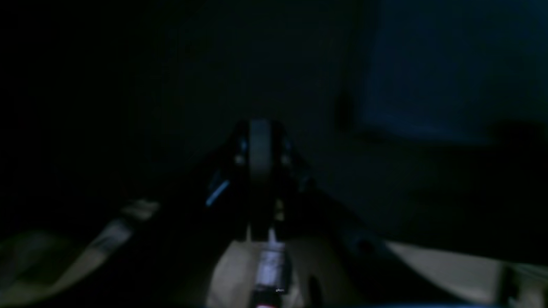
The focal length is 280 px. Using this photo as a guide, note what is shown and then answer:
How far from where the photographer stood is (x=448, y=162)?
0.217 metres

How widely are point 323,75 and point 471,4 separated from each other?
5.06 inches

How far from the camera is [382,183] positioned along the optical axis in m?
0.206

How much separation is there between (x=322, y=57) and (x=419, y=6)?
0.272 feet

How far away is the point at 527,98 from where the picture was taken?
8.99 inches

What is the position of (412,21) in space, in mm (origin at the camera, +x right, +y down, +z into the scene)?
(98, -94, 206)

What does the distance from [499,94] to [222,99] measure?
0.686ft

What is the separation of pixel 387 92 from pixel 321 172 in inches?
2.94

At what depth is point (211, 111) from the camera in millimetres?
177

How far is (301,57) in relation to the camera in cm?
18.9

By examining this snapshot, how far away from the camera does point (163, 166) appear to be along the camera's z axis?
0.169m

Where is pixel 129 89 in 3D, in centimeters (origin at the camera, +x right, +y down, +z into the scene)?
(-8.7, -3.9, 16.4)

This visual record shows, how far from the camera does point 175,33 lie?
170 mm

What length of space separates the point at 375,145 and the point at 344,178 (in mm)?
33

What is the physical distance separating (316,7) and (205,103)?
0.099 m

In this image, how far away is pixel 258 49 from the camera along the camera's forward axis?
182 mm

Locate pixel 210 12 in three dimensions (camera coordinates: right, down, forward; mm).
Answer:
(-40, -88, 175)

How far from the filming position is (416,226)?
0.699 feet
